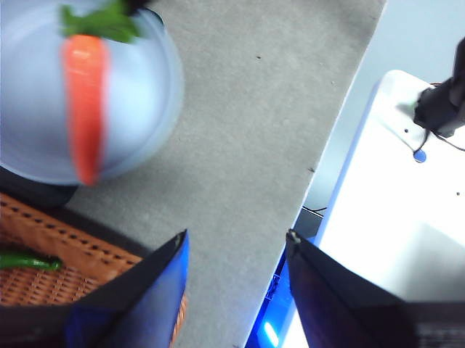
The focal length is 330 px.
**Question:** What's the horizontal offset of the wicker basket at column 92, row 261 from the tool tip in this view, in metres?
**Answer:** left: 0.133 m

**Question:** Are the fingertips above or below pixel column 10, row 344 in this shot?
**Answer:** above

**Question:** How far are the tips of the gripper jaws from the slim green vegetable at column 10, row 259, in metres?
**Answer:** roughly 0.280 m

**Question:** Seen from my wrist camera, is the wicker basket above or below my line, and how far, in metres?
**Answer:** down: 0.109 m

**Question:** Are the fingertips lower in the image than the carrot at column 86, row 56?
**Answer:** yes

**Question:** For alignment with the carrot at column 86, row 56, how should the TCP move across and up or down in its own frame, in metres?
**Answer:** left: 0.126 m; up: 0.068 m

